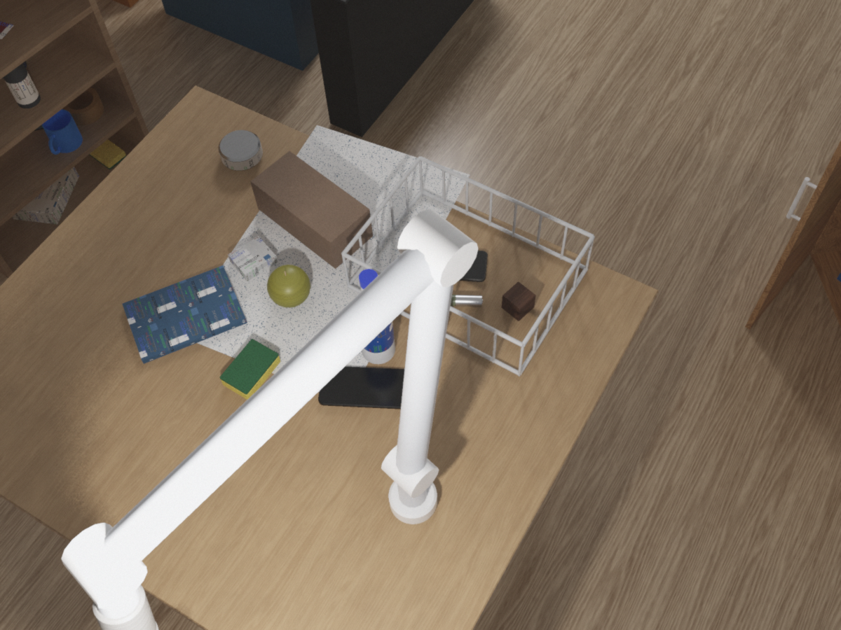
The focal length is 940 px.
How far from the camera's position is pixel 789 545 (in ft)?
7.17

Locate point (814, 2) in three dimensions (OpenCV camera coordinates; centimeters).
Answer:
(131.8, -104.8, 314.4)

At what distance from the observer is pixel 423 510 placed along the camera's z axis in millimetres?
1471

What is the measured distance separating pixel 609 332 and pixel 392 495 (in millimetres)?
493

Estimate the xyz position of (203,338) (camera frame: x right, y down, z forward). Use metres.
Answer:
(-0.389, 0.042, 1.682)

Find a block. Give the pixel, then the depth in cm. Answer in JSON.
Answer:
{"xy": [518, 301], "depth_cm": 166.0}

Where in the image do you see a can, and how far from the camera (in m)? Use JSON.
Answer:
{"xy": [240, 150], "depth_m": 1.876}

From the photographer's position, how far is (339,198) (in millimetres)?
1739

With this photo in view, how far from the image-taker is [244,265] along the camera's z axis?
1740 mm

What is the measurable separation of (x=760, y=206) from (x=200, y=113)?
5.308ft

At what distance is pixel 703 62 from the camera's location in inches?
118.62

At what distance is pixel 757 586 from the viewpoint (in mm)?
2139

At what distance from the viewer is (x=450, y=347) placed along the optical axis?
1664 millimetres

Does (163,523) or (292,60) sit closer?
(163,523)

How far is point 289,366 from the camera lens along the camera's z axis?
38.30 inches

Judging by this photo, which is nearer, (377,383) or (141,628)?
(141,628)

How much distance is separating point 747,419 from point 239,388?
1365 mm

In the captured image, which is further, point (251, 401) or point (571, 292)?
point (571, 292)

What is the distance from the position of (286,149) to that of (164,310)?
437 mm
